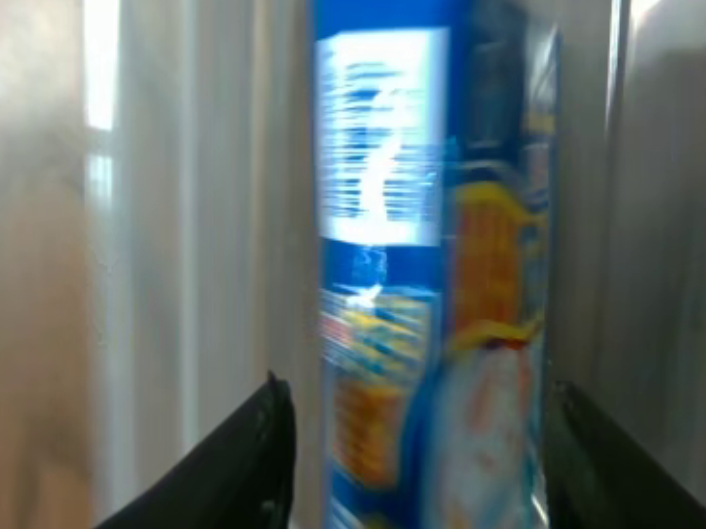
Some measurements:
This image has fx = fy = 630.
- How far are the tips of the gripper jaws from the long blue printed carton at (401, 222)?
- 3.7 cm
